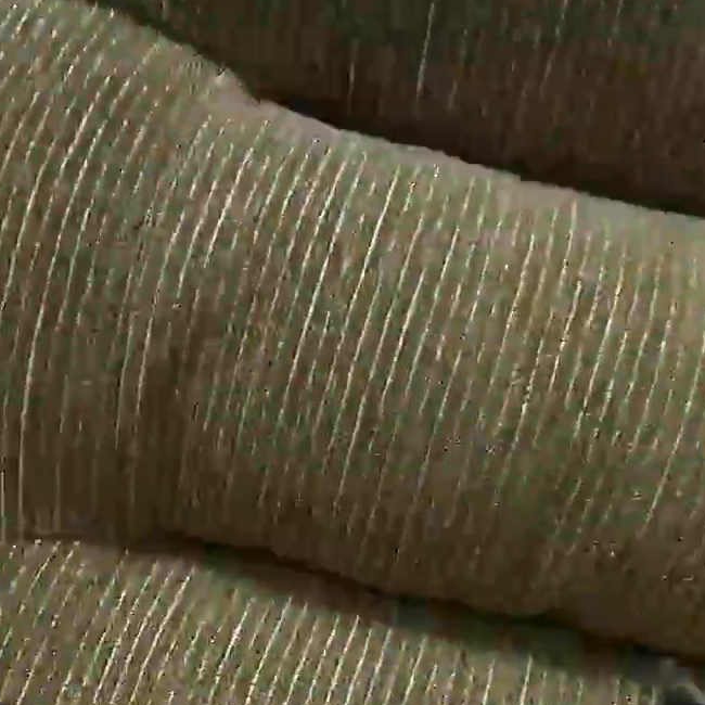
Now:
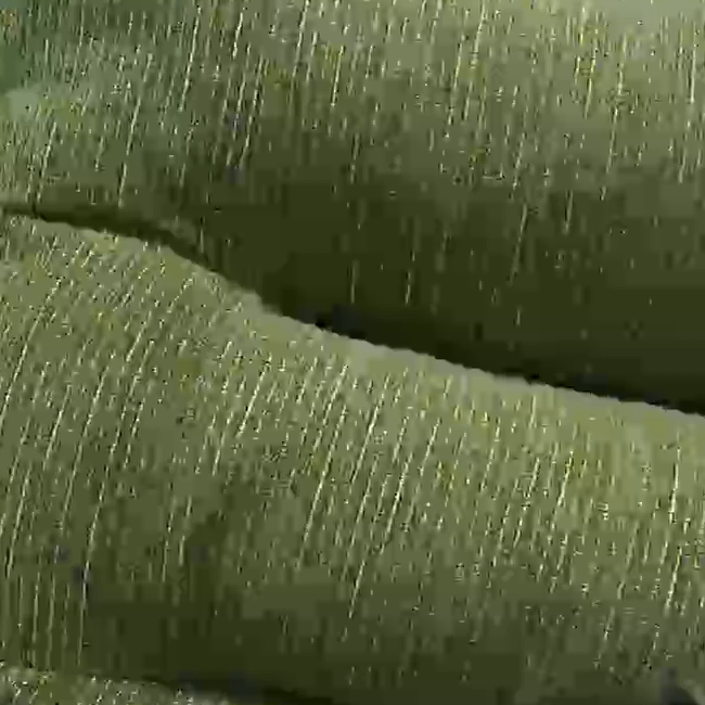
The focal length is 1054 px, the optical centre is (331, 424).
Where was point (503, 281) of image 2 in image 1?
[542, 61]
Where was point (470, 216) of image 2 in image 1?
out of view
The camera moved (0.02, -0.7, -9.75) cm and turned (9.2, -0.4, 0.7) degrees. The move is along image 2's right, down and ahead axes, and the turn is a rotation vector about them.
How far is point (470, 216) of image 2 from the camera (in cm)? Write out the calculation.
In image 1: out of view, so can't triangulate
Estimated depth ~ 54.5 cm
